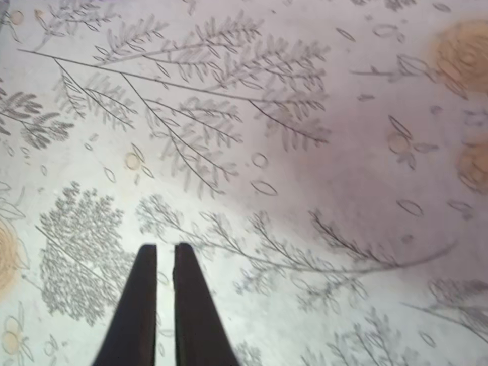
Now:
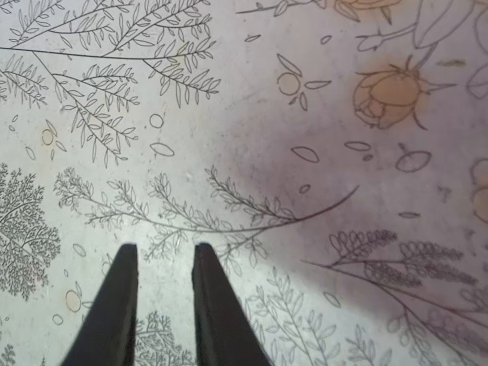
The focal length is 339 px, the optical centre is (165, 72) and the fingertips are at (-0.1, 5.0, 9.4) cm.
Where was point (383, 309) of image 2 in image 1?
[474, 350]
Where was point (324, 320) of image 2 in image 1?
[419, 358]
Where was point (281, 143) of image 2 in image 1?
[388, 195]
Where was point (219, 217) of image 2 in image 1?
[320, 258]
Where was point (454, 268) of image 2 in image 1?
out of view
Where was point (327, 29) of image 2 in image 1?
[437, 101]
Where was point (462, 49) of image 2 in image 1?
out of view
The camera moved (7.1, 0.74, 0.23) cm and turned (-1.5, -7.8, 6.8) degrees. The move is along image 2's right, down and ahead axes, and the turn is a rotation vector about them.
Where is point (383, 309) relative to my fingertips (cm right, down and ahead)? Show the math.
Same point in image 1: (474, 350)
Lens distortion: small
Corrected for the turn = (474, 350) rotated by (1.5, 7.8, -6.8) degrees = (600, 332)
Parallax in x = 600 - 383 = 217 px
Pixels from centre = 600 - 165 = 435 px
Depth = (focal length * move right - pixels from centre * move ahead) / parallax = (339 * 7.1 - 435 * 0.23) / 217 = (2406.9 - 100.05) / 217 = 2306.85 / 217 = 10.6 cm
Right of the camera: about 6.9 cm
Down from the camera: about 7.0 cm
Offset = (right, down, depth) - fingertips = (6.9, 7.0, 10.6) - (-0.1, 5.0, 9.4) = (7.0, 2.0, 1.2) cm
Between the fingers? no
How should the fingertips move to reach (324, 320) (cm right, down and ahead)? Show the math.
Same point in image 1: (419, 358)
Lens distortion: small
Corrected for the turn = (419, 358) rotated by (1.5, 7.8, -6.8) degrees = (530, 341)
Parallax in x = 530 - 324 = 206 px
Pixels from centre = 530 - 165 = 365 px
Depth = (focal length * move right - pixels from centre * move ahead) / parallax = (339 * 7.1 - 365 * 0.23) / 206 = (2406.9 - 83.95) / 206 = 2322.95 / 206 = 11.3 cm
Right of the camera: about 5.3 cm
Down from the camera: about 7.8 cm
Offset = (right, down, depth) - fingertips = (5.3, 7.8, 11.3) - (-0.1, 5.0, 9.4) = (5.4, 2.8, 1.9) cm
Between the fingers? no
